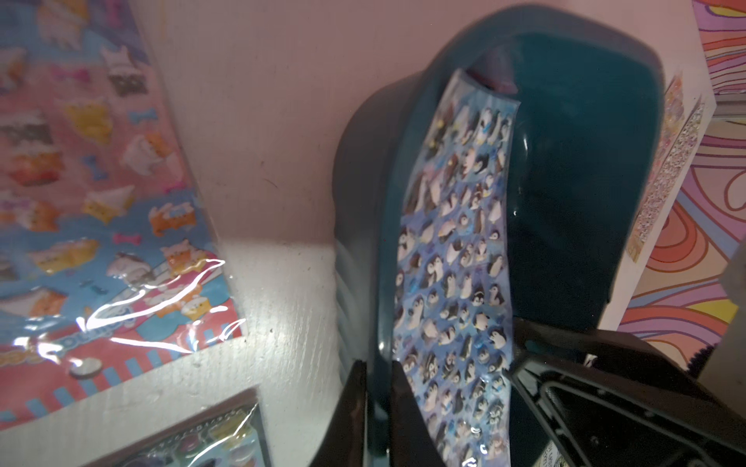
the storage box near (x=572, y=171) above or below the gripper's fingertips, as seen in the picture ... above
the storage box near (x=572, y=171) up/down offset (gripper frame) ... 50 mm up
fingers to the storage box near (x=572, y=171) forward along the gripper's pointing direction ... 80 mm
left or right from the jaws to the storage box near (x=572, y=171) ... right
